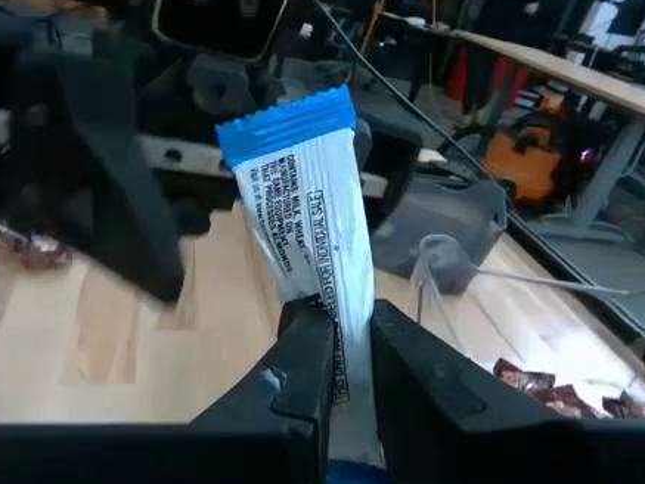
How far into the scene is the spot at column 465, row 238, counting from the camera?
Approximately 45.5 cm

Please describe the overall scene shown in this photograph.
A black gripper holds a white and blue wrapped bar upright above a light wooden table. Several small, dark reddish wrapped items lie on the table to the right, near a clear scoop-like object and a grey translucent container. Black mechanical equipment stands behind the bar, and an orange object and another table are visible in the background.

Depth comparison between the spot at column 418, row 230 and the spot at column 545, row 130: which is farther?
The spot at column 545, row 130

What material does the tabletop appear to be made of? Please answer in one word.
Wood

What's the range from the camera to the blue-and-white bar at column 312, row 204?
Approximately 10.0 cm

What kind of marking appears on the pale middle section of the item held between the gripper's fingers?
Dark printed text

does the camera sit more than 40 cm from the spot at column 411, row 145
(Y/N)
N

